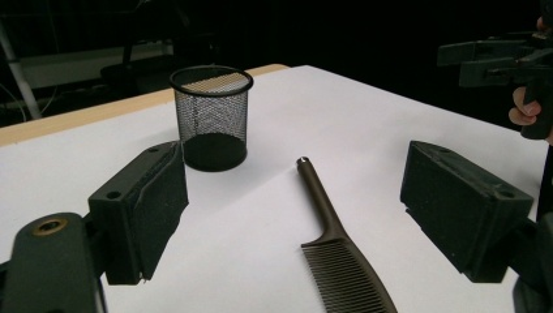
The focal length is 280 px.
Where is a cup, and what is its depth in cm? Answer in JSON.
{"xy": [211, 118], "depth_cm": 29.3}
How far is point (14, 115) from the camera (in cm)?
154.1
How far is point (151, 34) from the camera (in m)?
1.01
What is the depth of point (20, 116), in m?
1.53
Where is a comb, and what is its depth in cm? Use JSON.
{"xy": [335, 241], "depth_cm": 24.9}
